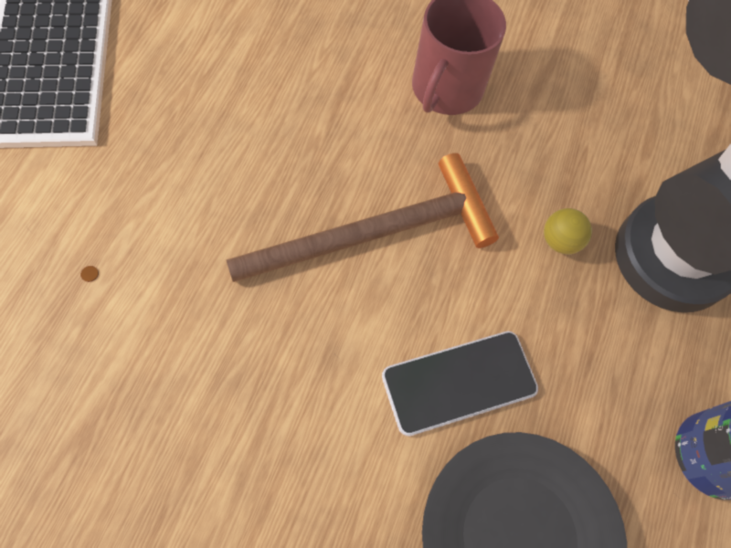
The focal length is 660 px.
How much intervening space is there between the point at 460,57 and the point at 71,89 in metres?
0.444

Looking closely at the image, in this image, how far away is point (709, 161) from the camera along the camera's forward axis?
602 mm

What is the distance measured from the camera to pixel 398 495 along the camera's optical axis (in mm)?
629

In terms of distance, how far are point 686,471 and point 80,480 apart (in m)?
0.576

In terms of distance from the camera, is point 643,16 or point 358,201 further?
point 643,16

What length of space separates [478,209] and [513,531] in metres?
0.328

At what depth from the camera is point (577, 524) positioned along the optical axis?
0.623 m

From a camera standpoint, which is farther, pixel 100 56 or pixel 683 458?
pixel 100 56

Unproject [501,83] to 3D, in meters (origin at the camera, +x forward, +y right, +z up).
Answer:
(0.823, 0.169, 0.237)

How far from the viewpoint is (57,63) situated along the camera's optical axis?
2.543 feet

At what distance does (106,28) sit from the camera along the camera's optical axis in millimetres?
807

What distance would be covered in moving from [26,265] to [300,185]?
0.988 feet

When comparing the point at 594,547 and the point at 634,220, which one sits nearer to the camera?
the point at 594,547

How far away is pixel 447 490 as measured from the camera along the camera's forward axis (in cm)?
61.9

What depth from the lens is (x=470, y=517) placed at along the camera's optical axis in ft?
2.038

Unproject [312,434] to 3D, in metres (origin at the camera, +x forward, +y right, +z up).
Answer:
(0.646, -0.052, -0.157)

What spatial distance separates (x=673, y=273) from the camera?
0.697 m

